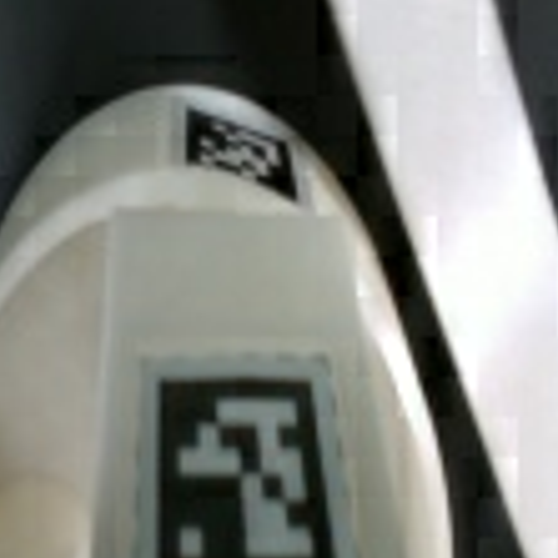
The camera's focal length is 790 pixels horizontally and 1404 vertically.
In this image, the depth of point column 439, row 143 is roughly 13 cm.
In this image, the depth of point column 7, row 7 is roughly 15 cm.
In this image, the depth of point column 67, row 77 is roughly 15 cm.
